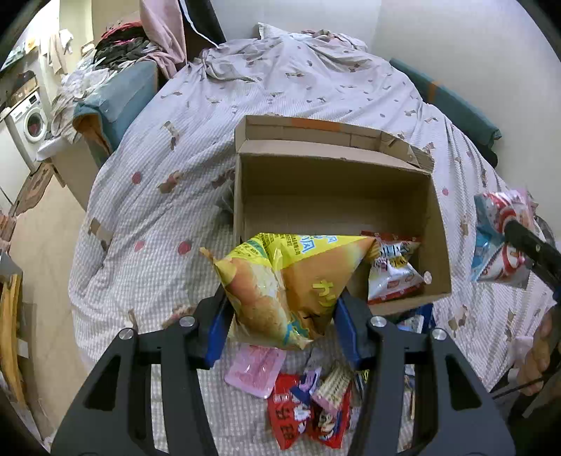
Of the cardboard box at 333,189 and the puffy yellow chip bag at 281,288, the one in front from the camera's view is the puffy yellow chip bag.
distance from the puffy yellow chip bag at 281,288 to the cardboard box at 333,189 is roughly 9.8 inches
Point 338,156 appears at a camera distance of 9.6 inches.
